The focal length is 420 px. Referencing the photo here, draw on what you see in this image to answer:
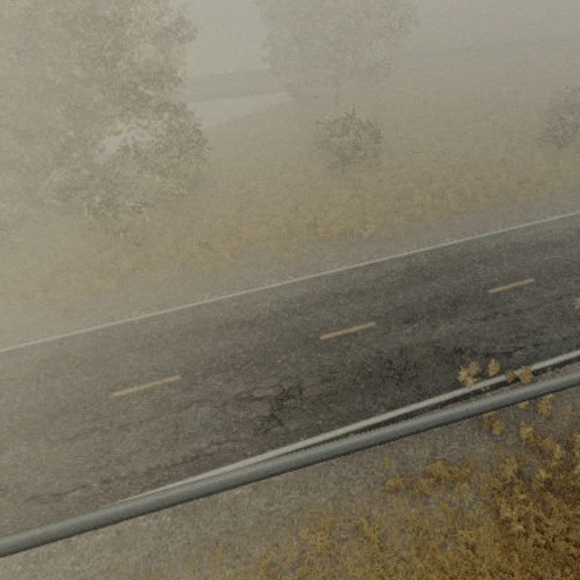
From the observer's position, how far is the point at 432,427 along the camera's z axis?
81.4 inches

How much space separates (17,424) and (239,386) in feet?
23.3

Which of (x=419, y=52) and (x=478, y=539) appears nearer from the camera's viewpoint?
(x=478, y=539)

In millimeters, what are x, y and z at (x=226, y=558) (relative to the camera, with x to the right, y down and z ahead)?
(-1533, 6774, 11963)

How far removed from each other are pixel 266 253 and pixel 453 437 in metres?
11.7

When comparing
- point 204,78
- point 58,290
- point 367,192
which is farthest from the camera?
point 204,78

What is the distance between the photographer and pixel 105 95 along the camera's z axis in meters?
15.8

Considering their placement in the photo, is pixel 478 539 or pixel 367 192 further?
pixel 367 192

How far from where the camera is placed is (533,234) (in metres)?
19.6

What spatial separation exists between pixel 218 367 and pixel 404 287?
820 centimetres

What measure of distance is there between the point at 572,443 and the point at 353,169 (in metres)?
19.0

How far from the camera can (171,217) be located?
77.3 ft

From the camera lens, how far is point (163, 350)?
16.8 metres

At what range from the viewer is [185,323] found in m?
17.7

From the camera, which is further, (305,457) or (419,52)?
(419,52)

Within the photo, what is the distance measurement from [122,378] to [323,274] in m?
8.84

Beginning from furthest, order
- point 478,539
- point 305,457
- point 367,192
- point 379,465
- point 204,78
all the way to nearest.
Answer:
point 204,78 → point 367,192 → point 379,465 → point 478,539 → point 305,457

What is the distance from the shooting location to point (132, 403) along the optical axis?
15.3 m

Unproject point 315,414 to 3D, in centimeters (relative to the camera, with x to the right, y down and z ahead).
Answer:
(89, 394, 1425)

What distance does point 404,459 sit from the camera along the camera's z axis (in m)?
13.1
